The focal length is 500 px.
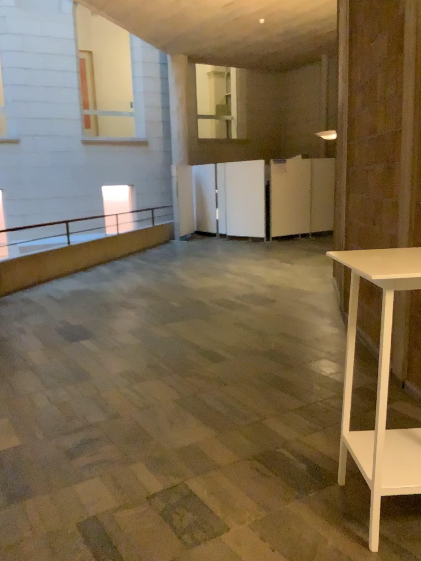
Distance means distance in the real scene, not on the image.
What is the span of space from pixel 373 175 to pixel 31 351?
3472mm

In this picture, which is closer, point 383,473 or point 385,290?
point 385,290

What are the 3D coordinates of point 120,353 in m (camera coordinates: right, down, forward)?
(-0.81, 0.66, 4.53)

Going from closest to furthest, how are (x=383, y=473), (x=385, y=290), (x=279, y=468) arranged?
(x=385, y=290), (x=383, y=473), (x=279, y=468)

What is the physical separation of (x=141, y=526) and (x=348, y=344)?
4.11 feet

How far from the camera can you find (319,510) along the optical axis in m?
2.32

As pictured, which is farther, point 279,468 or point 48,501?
point 279,468

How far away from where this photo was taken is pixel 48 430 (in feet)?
10.3

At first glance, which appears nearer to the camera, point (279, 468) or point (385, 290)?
point (385, 290)

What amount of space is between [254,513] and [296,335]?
2676mm

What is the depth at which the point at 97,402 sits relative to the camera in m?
3.53

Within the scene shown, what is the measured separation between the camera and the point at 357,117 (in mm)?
4631

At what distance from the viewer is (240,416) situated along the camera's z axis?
10.7ft

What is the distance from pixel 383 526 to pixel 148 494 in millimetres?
1095

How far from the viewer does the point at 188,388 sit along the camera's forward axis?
373cm

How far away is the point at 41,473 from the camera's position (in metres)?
2.70

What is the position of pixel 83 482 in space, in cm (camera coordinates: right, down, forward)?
(-66, 105, 260)

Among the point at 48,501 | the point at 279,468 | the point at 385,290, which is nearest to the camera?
the point at 385,290

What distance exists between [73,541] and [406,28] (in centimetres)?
348

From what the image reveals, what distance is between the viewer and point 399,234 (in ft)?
12.0

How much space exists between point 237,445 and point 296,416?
51 cm

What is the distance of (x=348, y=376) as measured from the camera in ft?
7.88

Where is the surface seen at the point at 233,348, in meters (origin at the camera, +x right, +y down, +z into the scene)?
(0.21, 0.62, 4.56)
